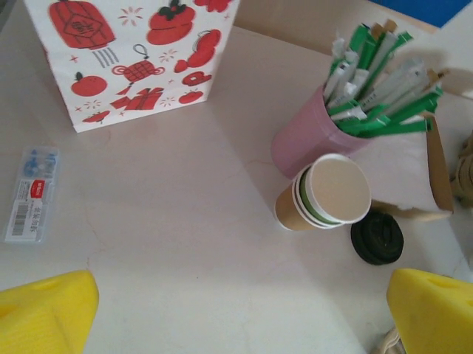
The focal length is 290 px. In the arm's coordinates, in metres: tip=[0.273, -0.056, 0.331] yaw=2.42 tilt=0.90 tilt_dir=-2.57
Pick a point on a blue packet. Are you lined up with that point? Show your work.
Blue packet: at (31, 193)
Where the gripper would land if it went straight down: (162, 296)
Error right in the image ≈ -0.169 m
Error up in the image ≈ 0.116 m
Image right, in the arm's axes = (cos(yaw), sin(yaw)) = (cos(2.42), sin(2.42)) = (-0.751, 0.661)
Image up, in the arm's axes = (-sin(yaw), cos(yaw)) = (-0.661, -0.751)
Move = error right × image right + error up × image up = -0.169 × (-0.751, 0.661) + 0.116 × (-0.661, -0.751) = (0.050, -0.199) m
Target = tip + move = (0.273, -0.056) + (0.050, -0.199) = (0.323, -0.255) m
Distance to move = √(0.050² + (-0.199)²) = 0.205 m
Lined up (within 0.02 m)? 0.205 ≥ 0.02, so no
